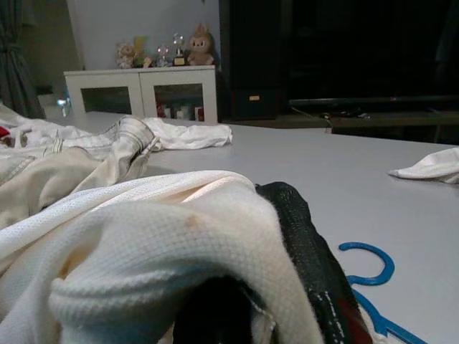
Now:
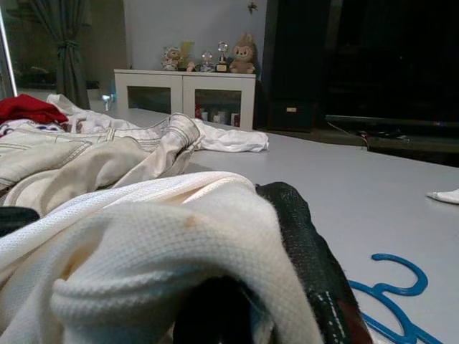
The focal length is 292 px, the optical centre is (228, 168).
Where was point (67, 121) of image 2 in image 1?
[8, 134]
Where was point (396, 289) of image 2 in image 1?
[364, 280]
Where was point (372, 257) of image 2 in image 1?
[339, 247]
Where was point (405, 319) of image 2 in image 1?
[374, 312]
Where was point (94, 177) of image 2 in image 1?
[36, 197]
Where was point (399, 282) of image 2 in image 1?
[367, 272]
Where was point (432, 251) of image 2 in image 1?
[396, 233]
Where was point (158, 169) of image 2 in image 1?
[112, 179]
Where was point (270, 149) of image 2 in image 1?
[234, 142]
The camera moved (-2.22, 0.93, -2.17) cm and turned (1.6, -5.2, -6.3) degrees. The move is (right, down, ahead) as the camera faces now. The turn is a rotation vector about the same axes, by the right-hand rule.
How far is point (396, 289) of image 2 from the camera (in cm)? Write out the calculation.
Match in image 1: (364, 280)
Lens distortion: small
Without the rotation = (364, 280) rotated by (-1.6, 5.2, 6.3) degrees = (385, 312)
Shift in y = 312 - 289 = 23 px
Pixels from centre = 312 - 168 = 144 px
Depth = (focal length × move down - pixels from centre × move ahead) / shift = (292 × 0.93 - 144 × (-2.17)) / 23 = (271.56 - (-312.48)) / 23 = 584.04 / 23 = 25.4 cm
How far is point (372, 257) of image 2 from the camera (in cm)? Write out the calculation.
Match in image 1: (339, 247)
Lens distortion: small
Without the rotation = (339, 247) rotated by (-1.6, 5.2, 6.3) degrees = (361, 273)
Shift in y = 273 - 257 = 16 px
Pixels from centre = 273 - 168 = 105 px
Depth = (focal length × move down - pixels from centre × move ahead) / shift = (292 × 0.93 - 105 × (-2.17)) / 16 = (271.56 - (-227.85)) / 16 = 499.41 / 16 = 31.2 cm
